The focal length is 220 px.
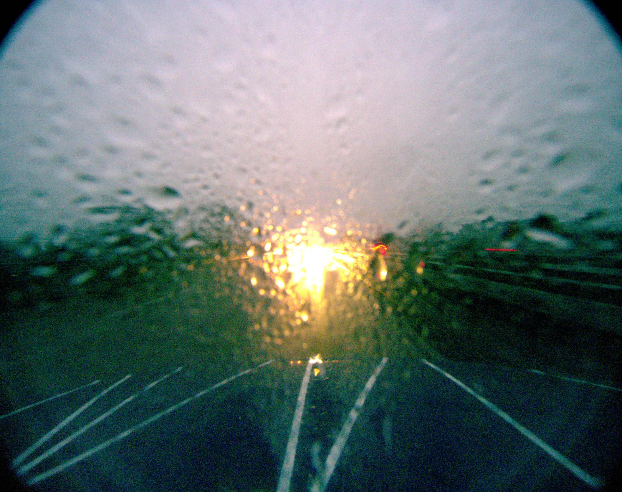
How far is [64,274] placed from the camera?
953cm

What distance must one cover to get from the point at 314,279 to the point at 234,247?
98.7ft

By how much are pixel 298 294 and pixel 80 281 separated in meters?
8.50

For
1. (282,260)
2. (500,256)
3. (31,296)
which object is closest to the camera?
(31,296)

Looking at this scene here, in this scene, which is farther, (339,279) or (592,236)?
(592,236)

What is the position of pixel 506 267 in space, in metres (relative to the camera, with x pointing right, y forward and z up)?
(4.10, 4.61, -0.39)

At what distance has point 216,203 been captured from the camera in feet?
142

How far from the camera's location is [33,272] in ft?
27.5

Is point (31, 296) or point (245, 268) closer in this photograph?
point (31, 296)

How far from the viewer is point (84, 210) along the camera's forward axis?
16.9 metres

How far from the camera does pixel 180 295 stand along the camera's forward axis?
8211 mm

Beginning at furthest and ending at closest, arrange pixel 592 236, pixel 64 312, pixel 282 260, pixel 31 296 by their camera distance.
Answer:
pixel 282 260
pixel 592 236
pixel 31 296
pixel 64 312

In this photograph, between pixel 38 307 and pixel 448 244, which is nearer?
pixel 38 307

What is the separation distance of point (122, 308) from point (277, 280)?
19.4ft

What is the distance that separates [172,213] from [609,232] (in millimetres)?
64154

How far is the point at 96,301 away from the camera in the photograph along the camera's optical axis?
25.1 feet

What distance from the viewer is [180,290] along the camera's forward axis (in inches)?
355

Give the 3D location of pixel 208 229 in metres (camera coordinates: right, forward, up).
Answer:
(-20.81, 43.64, 3.83)

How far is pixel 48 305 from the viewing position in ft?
23.4

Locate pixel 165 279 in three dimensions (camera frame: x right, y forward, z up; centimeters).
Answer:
(-860, 1280, -182)

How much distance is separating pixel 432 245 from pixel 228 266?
95.3 feet

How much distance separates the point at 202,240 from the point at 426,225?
210ft

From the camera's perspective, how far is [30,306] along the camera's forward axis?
266 inches
